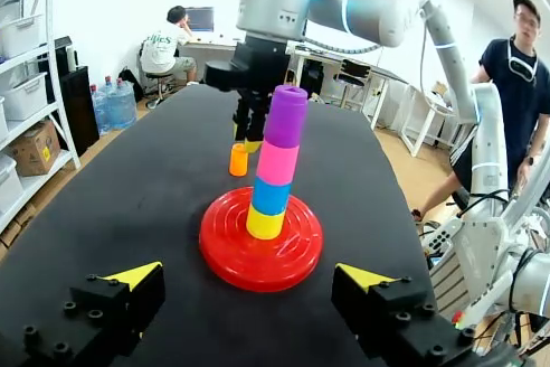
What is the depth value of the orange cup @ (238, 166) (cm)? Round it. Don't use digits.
forty-three centimetres
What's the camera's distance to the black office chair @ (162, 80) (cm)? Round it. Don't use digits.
two hundred twenty-nine centimetres
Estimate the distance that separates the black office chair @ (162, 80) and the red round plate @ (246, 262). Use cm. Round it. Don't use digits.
two hundred fifty-two centimetres
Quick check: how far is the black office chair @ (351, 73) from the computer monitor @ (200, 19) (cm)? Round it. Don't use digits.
one hundred seventy-seven centimetres
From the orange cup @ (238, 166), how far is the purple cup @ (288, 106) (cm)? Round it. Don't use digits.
twenty-four centimetres
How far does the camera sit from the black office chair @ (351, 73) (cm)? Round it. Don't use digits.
one hundred eighty-seven centimetres
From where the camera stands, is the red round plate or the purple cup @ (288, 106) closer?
the purple cup
